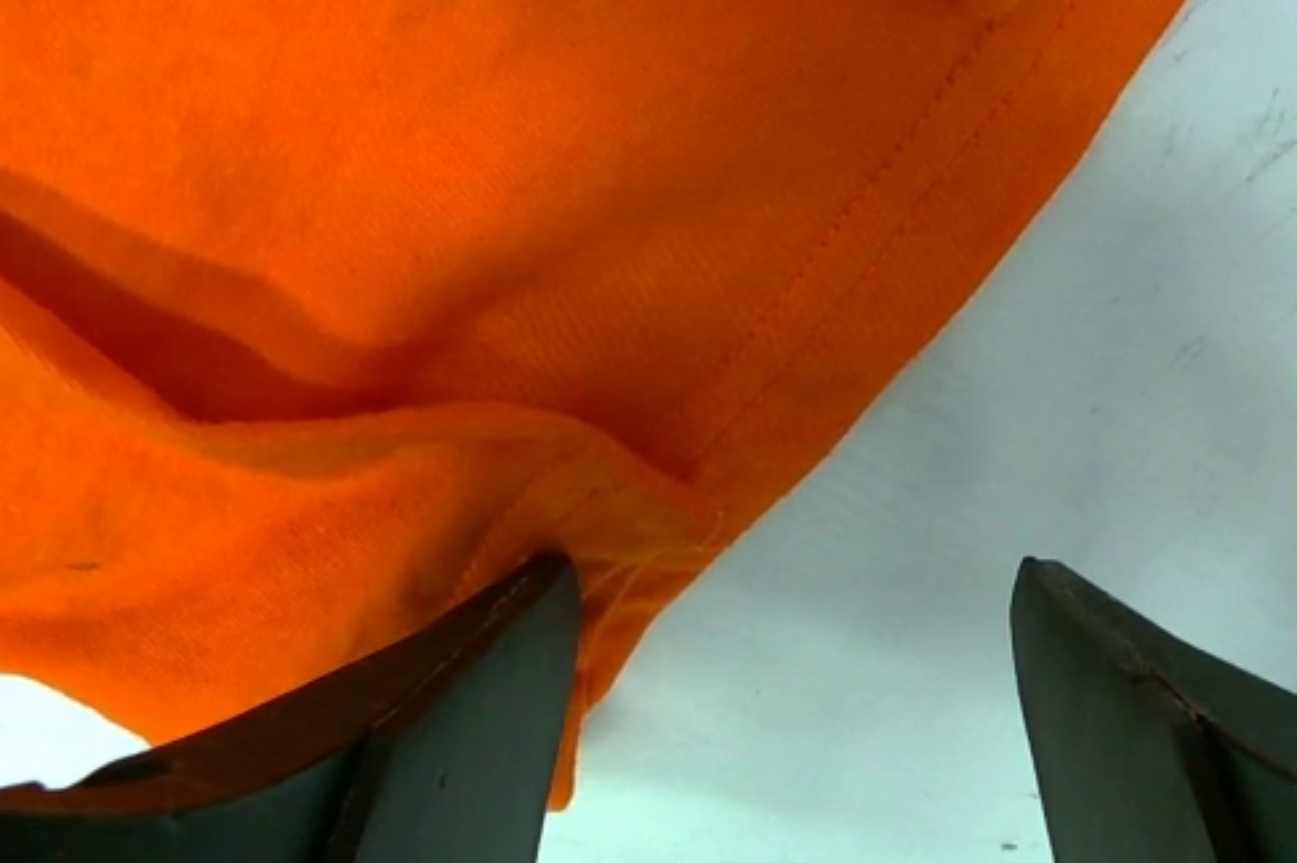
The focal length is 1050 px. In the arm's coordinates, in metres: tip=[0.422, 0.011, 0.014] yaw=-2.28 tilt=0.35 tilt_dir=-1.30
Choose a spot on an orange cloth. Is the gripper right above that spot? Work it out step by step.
Orange cloth: at (464, 185)
Spot straight below the gripper: (777, 535)
Gap right in the picture ≈ -0.035 m
Gap up in the picture ≈ 0.058 m
Picture right, in the arm's axes = (cos(yaw), sin(yaw)) = (cos(-2.28), sin(-2.28)) = (-0.651, -0.759)
Picture up, in the arm's axes = (-sin(yaw), cos(yaw)) = (0.759, -0.651)
Move = gap right × picture right + gap up × picture up = -0.035 × (-0.651, -0.759) + 0.058 × (0.759, -0.651) = (0.067, -0.011) m
New position = tip + move = (0.422, 0.011) + (0.067, -0.011) = (0.489, 0.000) m
Distance to move = √(0.067² + (-0.011)²) = 0.068 m
Lined up (within 0.02 m)? 0.068 ≥ 0.02, so no
